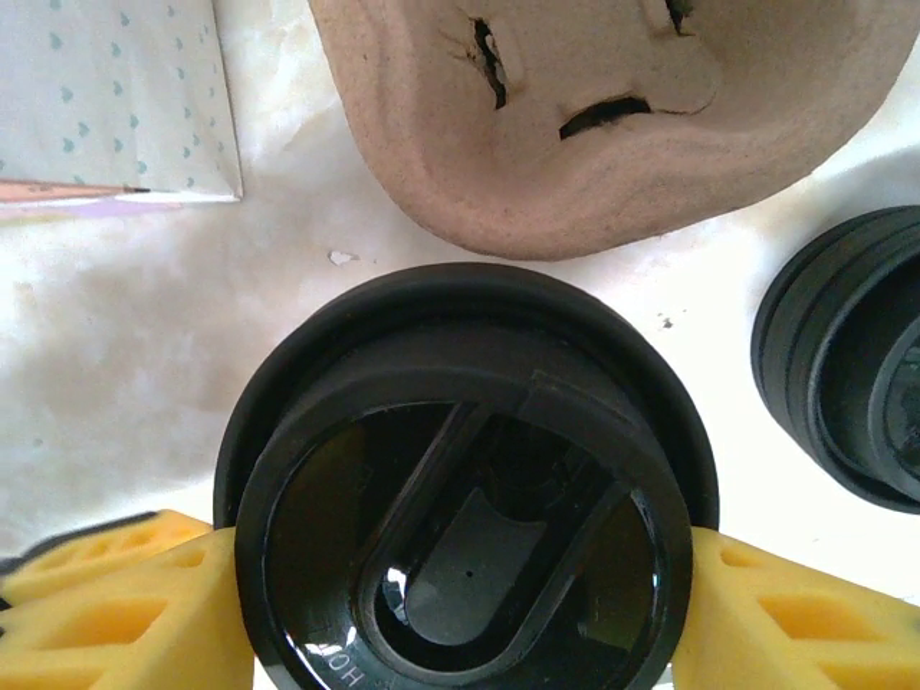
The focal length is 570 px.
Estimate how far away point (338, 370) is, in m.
0.08
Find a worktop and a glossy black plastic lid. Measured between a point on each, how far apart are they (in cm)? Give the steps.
Worktop: pixel (130, 332), depth ≈ 24.0 cm
Glossy black plastic lid: pixel (460, 532), depth ≈ 8.5 cm
Gap across the image ≈ 14.5 cm
Depth gap = 24.0 − 8.5 = 15.5 cm
Total distance = √(gap across the image² + depth gap²) = √(14.5² + 15.5²) = 21.2 cm
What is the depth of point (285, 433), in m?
0.08
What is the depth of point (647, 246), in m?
0.19
